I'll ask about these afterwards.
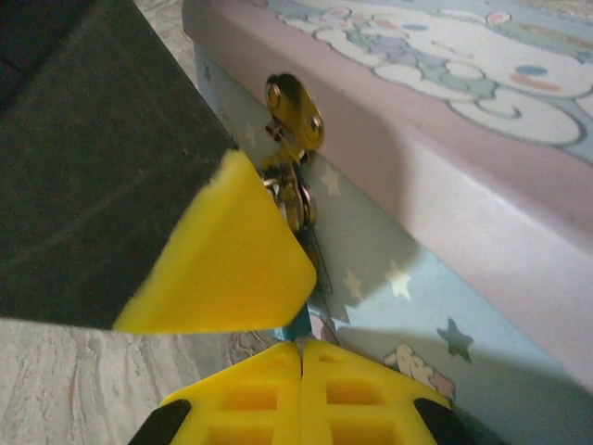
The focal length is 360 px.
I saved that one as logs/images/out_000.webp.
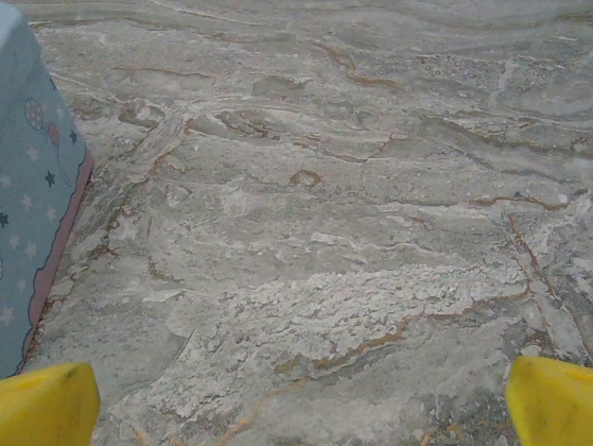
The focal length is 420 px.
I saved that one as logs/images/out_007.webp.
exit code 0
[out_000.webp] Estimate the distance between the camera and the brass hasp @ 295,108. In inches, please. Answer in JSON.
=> {"value_in": 2.9}
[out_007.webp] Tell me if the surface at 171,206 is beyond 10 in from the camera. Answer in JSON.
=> {"value": false}
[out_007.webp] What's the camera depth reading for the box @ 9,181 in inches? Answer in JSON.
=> {"value_in": 5.7}
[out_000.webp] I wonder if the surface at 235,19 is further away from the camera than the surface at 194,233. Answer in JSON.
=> {"value": true}
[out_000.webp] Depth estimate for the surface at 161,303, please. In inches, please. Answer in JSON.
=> {"value_in": 2.3}
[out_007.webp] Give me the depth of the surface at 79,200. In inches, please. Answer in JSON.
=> {"value_in": 7.7}
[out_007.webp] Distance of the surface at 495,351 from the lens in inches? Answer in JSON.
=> {"value_in": 6.0}
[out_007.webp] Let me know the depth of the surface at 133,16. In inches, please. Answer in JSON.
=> {"value_in": 11.9}
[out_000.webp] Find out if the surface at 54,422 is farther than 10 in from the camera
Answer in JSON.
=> {"value": false}
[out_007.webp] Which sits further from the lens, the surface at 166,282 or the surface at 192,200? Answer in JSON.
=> {"value": "surface at 192,200"}
